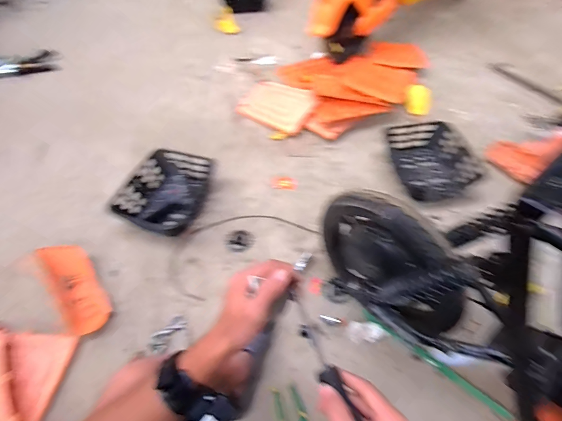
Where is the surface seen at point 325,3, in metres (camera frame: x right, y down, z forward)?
(0.205, -0.954, 1.460)

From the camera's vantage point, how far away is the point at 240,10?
2048 mm

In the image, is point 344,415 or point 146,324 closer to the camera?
point 344,415

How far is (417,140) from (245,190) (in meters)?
0.710

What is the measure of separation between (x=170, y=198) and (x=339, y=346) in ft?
2.404

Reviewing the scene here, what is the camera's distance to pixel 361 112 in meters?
1.330

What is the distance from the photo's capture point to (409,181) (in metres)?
1.204

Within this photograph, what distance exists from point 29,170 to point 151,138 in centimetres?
50.3

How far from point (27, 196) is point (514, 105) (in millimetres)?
2143

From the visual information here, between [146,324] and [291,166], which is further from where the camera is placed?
[291,166]

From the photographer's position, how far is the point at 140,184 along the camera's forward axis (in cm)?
111.8

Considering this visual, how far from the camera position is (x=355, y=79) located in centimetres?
159.7

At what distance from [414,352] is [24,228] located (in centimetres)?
134.2

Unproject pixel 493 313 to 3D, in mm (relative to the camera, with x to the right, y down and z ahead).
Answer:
(421, 204, 628)

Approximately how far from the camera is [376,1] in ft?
4.974

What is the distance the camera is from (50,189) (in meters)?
1.323

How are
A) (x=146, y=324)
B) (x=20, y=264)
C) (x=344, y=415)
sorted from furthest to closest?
(x=20, y=264) > (x=146, y=324) > (x=344, y=415)

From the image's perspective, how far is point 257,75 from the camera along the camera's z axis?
1.705 meters

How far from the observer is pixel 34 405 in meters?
0.767

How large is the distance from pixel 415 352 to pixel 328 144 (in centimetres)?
81.6

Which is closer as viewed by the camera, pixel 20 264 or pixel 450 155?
pixel 20 264

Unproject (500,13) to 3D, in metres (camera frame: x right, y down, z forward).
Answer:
(1.341, -1.204, 1.935)

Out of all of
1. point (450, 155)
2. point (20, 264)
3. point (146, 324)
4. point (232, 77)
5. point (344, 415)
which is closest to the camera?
point (344, 415)
